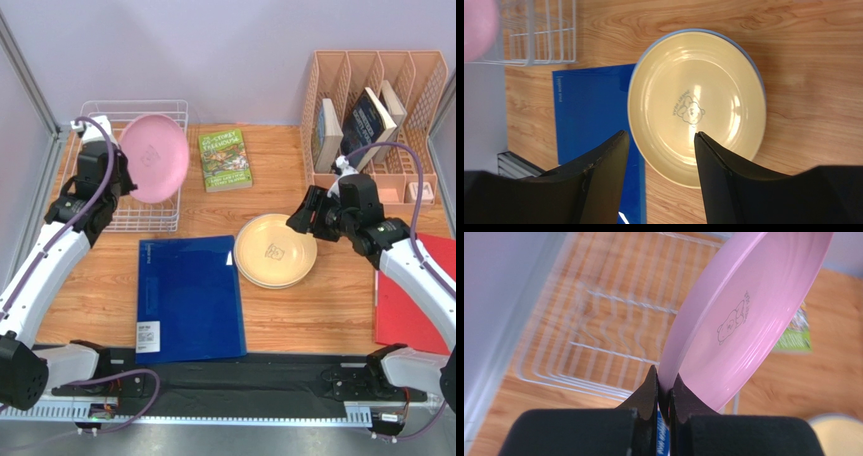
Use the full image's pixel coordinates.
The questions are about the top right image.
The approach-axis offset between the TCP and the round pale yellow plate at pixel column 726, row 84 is 0.11 m.
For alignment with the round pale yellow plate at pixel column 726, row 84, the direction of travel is right.
